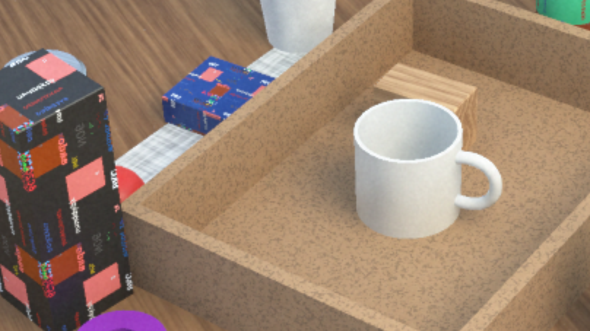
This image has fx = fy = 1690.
Quick one: depth of pixel (519,196)? Roughly is fine.
Answer: 1.4 metres
If I'm looking through this camera, how far away is pixel (15,289)? Roughly is fine.
Answer: 1.3 metres
the depth at pixel (133,115)? Roughly is fine.
Answer: 1.5 metres
please estimate depth for pixel (241,210)
Roughly is fine.
Answer: 1.4 metres
Give me the range from the camera to pixel (453,258). Roughly is fine.
Answer: 1.3 metres
the depth at pixel (370,289)? Roughly is fine.
Answer: 1.3 metres
how far away is pixel (508,311) from the camera in this shot
Roughly is fine.
Answer: 1.2 metres
